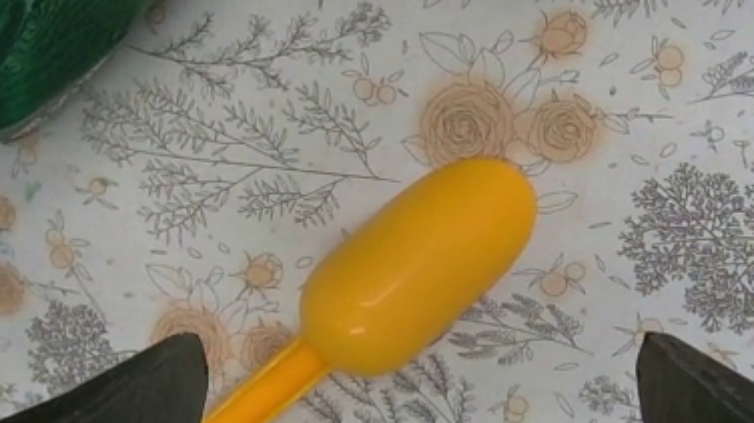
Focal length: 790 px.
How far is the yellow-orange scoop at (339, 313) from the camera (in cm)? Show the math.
Real size ≈ 5.3 cm
Opposite edges: (308, 277), (390, 371)
Size in the image = √((390 − 308)² + (371 − 277)²) = 125 px
Distance from the camera = focal length × real size ÷ size in the image = 790 × 5.3 ÷ 125 = 33.5 cm
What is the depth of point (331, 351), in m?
0.33
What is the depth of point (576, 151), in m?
0.34
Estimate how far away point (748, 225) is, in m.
0.33
